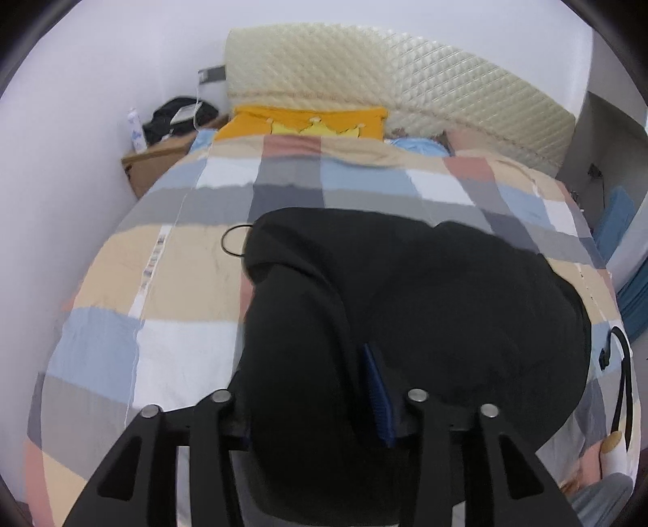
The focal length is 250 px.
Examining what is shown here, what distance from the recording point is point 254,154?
682 mm

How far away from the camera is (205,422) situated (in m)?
0.06

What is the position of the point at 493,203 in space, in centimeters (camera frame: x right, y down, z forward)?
(55.5, -25.3, 62.9)

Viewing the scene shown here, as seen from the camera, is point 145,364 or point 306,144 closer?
point 145,364

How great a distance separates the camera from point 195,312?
37.6 cm

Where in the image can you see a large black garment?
(425, 300)

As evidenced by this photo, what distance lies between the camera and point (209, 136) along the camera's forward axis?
0.79 metres

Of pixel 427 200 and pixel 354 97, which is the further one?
pixel 354 97

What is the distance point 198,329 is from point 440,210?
0.61 m

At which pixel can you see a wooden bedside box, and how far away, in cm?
(154, 166), 82.1 cm

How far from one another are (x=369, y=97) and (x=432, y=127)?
30.6cm

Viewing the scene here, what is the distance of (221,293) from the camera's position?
403 millimetres

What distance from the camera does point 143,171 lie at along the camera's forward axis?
0.83m

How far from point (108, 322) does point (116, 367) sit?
0.10 meters

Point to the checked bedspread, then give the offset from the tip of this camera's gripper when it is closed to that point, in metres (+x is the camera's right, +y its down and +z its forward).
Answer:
(170, 259), offset (-0.305, -0.082, 0.311)

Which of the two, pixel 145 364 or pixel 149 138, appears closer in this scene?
pixel 145 364

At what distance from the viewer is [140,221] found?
1.698ft

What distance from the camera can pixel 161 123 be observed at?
82.4 cm

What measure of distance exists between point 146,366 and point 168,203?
0.45 meters

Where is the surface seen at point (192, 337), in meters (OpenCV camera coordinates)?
(-0.200, 0.085, 0.347)
